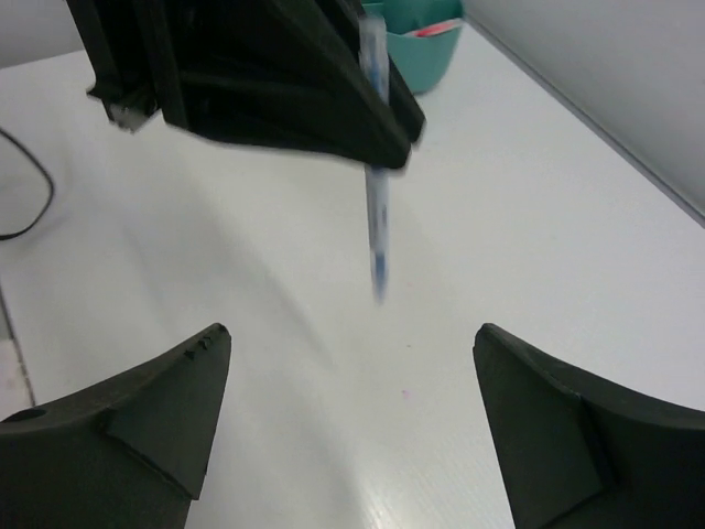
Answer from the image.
> The point at x=619, y=246 — depth? Give it in cm. Use a full sentence.
From the lens, the point at x=619, y=246 is about 48.7 centimeters away.
> Now determine: the point at x=305, y=172 or the point at x=323, y=86, which is farther from the camera? Use a full sentence.
Between the point at x=323, y=86 and the point at x=305, y=172, the one that lies farther from the camera is the point at x=305, y=172.
> I want to know how far the point at x=517, y=422 is from the camera. Give it in cm. Use a full sentence.
The z-distance from the camera to the point at x=517, y=422 is 11.0 centimeters.
> How far into the scene is the point at x=117, y=228, counting from the camera? Give it in cm. Use a full sentence.
By my estimate, the point at x=117, y=228 is 42.6 centimeters from the camera.
> distance camera the point at x=646, y=123
Give it in cm. Use a full sentence.
From where the picture was taken, the point at x=646, y=123 is about 58.9 centimeters away.
> For this image, determine the depth of the point at x=267, y=506. Give it in cm. Use a full sentence.
From the viewpoint of this photo, the point at x=267, y=506 is 32.2 centimeters away.
